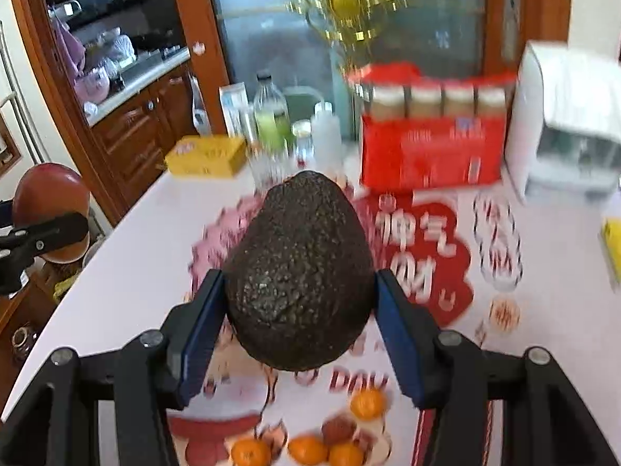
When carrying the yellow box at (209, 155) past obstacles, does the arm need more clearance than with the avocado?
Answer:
yes
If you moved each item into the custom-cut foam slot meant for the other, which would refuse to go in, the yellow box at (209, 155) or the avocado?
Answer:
the yellow box
